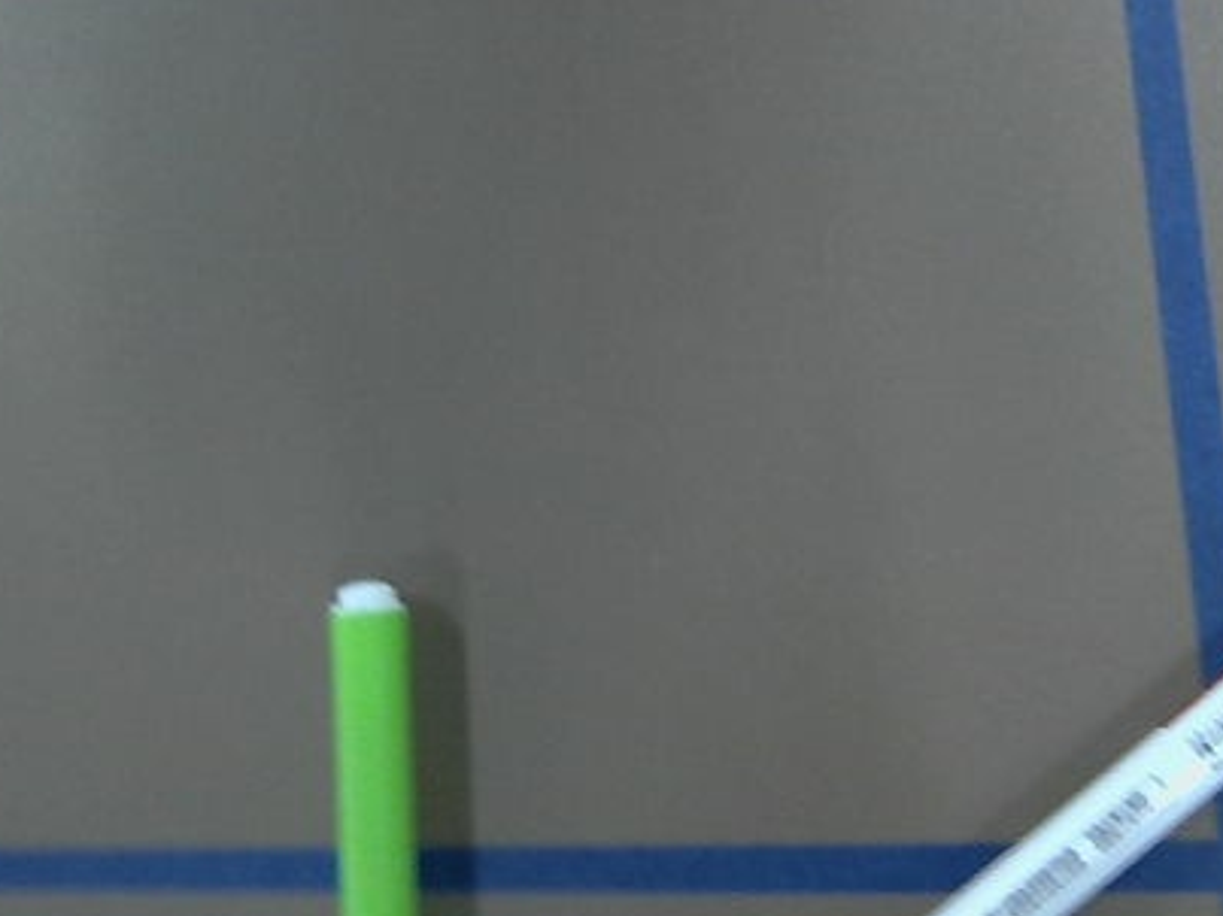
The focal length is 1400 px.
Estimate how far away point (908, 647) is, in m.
0.29
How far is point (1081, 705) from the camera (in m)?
0.28
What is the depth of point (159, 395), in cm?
33.3
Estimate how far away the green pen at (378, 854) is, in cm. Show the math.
Actual size ≈ 1.6 cm
Endpoints: (337, 856), (413, 853)
Size in pixels = √((413 − 337)² + (856 − 853)²) = 76 px
Distance from the camera = focal length × actual size / size in pixels = 1400 × 1.6 / 76 = 29.5 cm
